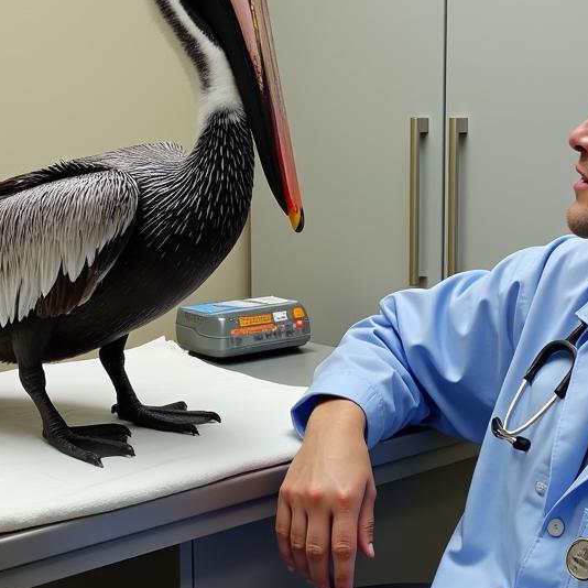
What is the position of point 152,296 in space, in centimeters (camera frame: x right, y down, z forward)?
(-16, 0, 143)

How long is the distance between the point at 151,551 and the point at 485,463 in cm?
40

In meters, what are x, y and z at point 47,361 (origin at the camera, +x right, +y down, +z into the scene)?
(-0.30, 0.08, 1.50)

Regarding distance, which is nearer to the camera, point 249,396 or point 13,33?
point 249,396

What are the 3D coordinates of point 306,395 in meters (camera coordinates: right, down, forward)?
(0.02, 0.13, 1.54)

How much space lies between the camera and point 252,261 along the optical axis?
290 centimetres

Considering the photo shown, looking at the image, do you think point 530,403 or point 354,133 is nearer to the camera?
point 530,403

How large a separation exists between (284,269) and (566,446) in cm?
157

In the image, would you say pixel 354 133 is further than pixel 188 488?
Yes

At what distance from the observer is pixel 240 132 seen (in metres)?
1.45

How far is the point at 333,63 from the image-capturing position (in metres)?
2.65

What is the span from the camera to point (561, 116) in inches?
90.0

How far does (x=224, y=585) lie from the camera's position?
5.11ft

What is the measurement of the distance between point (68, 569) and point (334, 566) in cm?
29

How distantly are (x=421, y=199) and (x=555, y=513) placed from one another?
52.2 inches

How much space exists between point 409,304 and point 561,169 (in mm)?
776

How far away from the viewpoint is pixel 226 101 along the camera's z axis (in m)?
1.46

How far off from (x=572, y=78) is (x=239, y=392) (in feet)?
3.10

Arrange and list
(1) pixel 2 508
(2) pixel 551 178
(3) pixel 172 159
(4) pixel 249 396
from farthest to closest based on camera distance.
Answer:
1. (2) pixel 551 178
2. (4) pixel 249 396
3. (3) pixel 172 159
4. (1) pixel 2 508

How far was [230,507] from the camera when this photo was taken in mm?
1435

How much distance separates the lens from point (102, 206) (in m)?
1.38

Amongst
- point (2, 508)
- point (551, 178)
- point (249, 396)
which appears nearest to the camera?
point (2, 508)

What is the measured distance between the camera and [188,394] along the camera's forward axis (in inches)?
69.3
